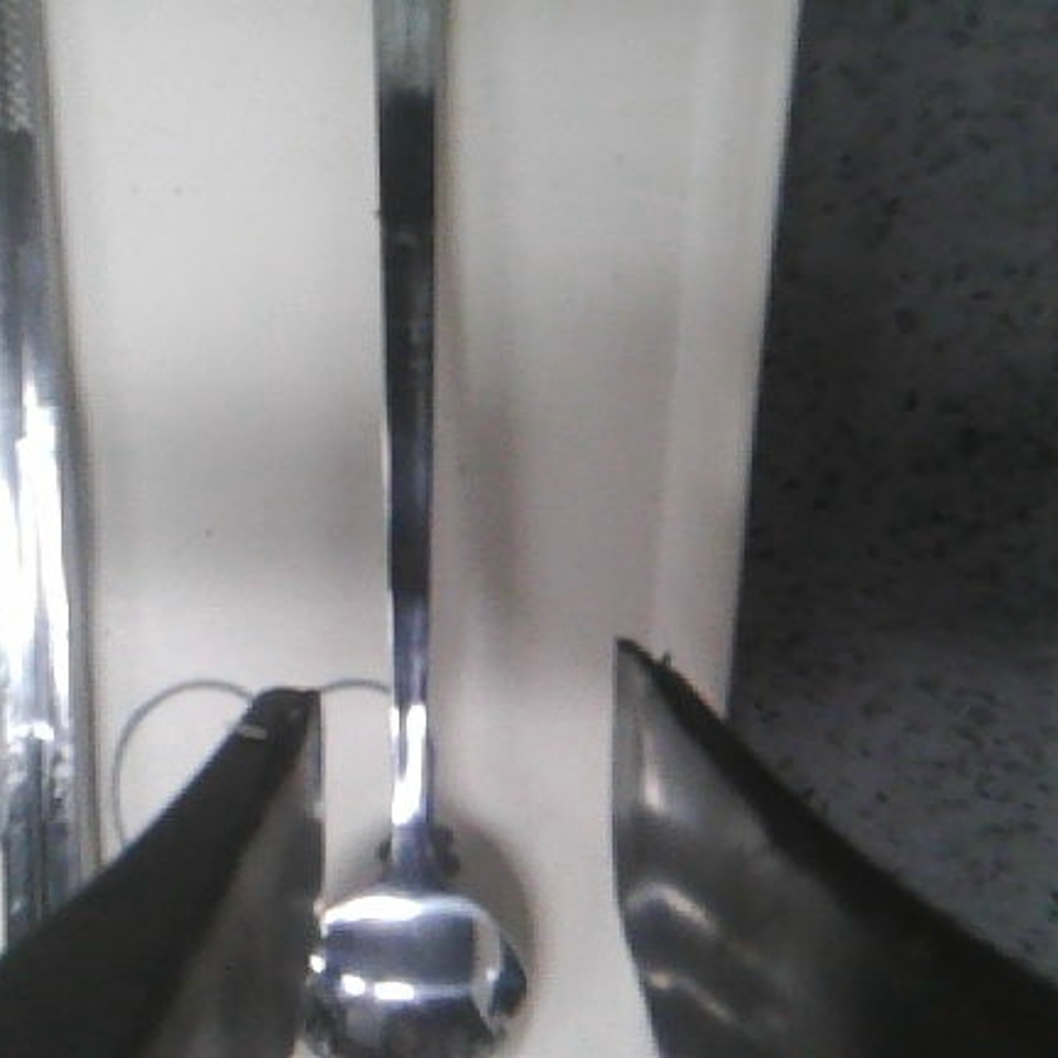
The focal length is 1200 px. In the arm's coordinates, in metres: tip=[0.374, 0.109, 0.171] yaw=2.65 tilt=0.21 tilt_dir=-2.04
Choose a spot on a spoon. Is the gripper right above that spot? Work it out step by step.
Spoon: pixel (415, 971)
Going straight down, the gripper lands at: (481, 602)
Offset right in the image ≈ -0.011 m
Offset up in the image ≈ -0.056 m
Image right, in the arm's axes = (cos(yaw), sin(yaw)) = (cos(2.65), sin(2.65)) = (-0.882, 0.472)
Image up, in the arm's axes = (-sin(yaw), cos(yaw)) = (-0.472, -0.882)
Move = offset right × image right + offset up × image up = -0.011 × (-0.882, 0.472) + (-0.056) × (-0.472, -0.882) = (0.036, 0.044) m
New position = tip + move = (0.374, 0.109) + (0.036, 0.044) = (0.410, 0.153) m
Distance to move = √(0.036² + 0.044²) = 0.057 m
Lined up (within 0.02 m)? 0.057 ≥ 0.02, so no
